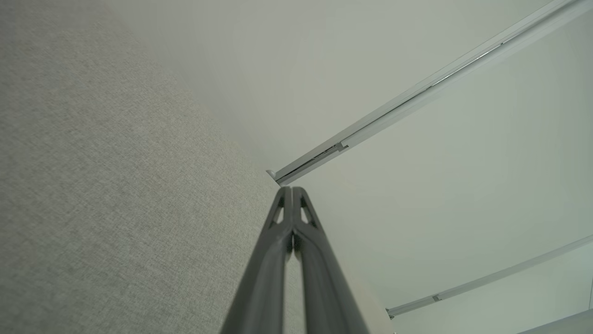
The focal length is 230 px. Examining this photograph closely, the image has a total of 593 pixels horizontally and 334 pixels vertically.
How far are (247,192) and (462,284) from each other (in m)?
1.343

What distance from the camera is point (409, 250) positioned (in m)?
1.015

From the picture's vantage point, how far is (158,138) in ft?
0.816

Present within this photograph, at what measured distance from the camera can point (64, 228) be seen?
139 mm

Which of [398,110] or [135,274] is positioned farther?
[398,110]

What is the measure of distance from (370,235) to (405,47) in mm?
699

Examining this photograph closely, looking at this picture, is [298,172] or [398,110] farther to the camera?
[298,172]

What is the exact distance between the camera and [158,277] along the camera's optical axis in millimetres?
171

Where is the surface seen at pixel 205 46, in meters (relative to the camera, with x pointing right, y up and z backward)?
(-0.242, 0.351, -0.595)

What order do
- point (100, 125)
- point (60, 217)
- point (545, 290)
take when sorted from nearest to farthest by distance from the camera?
point (60, 217) < point (100, 125) < point (545, 290)

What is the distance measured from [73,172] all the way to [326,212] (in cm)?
79.8

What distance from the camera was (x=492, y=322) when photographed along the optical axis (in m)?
1.277

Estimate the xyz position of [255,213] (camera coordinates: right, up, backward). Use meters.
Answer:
(-0.060, -0.050, -0.325)

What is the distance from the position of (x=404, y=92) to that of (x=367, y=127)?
144mm

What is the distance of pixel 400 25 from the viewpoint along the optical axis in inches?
22.90

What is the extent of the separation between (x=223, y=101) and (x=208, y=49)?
140 mm

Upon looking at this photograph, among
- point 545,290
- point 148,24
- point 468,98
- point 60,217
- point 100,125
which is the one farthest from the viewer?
point 545,290

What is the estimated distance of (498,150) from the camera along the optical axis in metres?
0.767

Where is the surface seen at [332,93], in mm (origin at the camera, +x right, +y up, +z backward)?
(104, 248, -668)

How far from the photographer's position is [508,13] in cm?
56.3

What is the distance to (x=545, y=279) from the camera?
3.551 feet

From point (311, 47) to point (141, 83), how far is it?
0.460 metres
